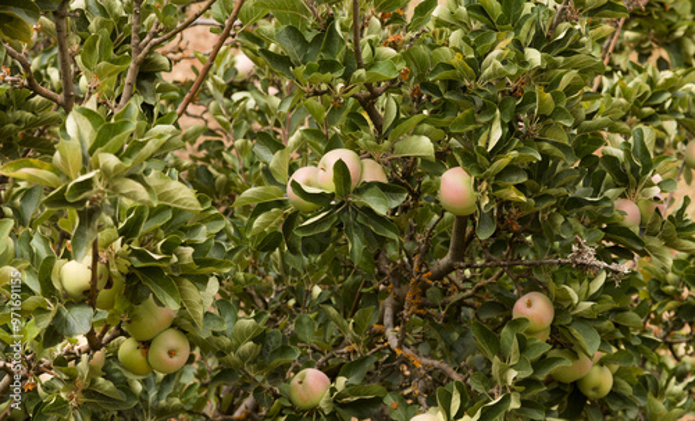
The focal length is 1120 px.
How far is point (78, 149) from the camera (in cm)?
126.1
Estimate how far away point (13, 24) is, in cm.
140.8
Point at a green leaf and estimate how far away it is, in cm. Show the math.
Pixel: (173, 192)
Edge pixels: (146, 177), (200, 209)
Span in pixels = sqrt((200 - 146)**2 + (209 - 177)**2) = 63 px
Real span ~ 7.6 cm
Distance from the camera = focal length * real span / span in pixels = 1120 * 7.6 / 63 = 135.1 cm
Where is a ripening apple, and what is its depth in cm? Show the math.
Pixel: (149, 320)
Edge pixels: (127, 331), (173, 310)
Span in pixels = sqrt((173 - 127)**2 + (331 - 310)**2) = 51 px
Real span ~ 6.8 cm
Distance from the camera = focal length * real span / span in pixels = 1120 * 6.8 / 51 = 149.3 cm
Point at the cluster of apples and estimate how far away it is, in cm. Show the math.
Pixel: (578, 361)
Edge pixels: (520, 298), (605, 395)
Span in pixels = sqrt((605 - 520)**2 + (395 - 298)**2) = 129 px
Real span ~ 20.1 cm
Distance from the camera = focal length * real span / span in pixels = 1120 * 20.1 / 129 = 174.5 cm
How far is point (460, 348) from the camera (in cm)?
185.2
